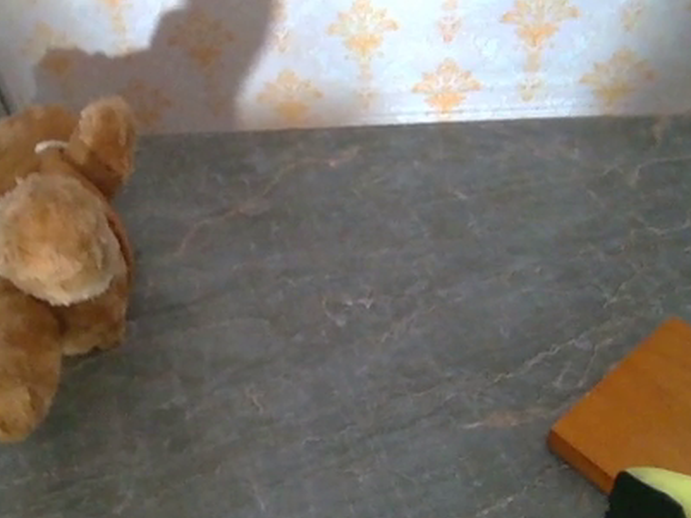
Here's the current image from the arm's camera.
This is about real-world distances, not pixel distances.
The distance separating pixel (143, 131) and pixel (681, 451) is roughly 21 inches.
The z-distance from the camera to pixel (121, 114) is 18 inches.
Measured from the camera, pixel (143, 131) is 26 inches away.
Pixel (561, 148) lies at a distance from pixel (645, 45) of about 4 inches.
